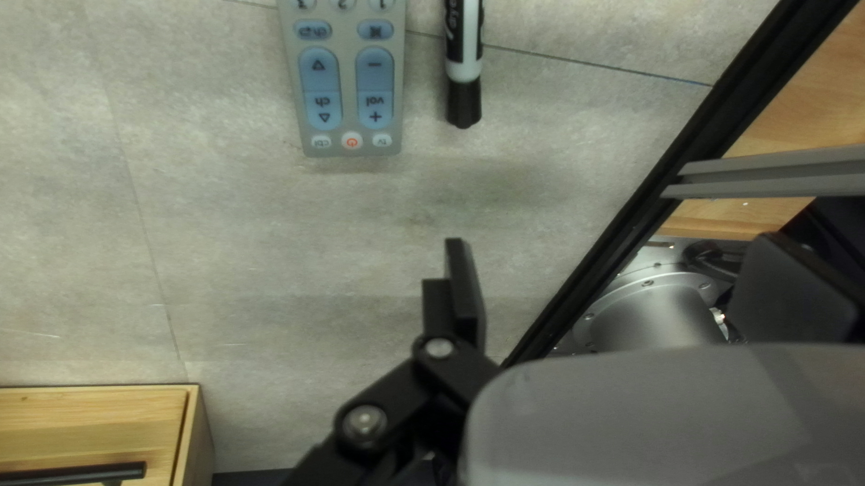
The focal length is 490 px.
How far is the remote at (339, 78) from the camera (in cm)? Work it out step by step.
True size ≈ 4.6 cm
Opposite edges: (291, 78), (402, 78)
Size in pixels = 402 − 291 = 111 px
Distance from the camera = focal length × true size ÷ size in pixels = 490 × 4.6 ÷ 111 = 20.3 cm
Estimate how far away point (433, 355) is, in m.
0.104
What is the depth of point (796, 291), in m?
0.128
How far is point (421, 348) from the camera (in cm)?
10.6
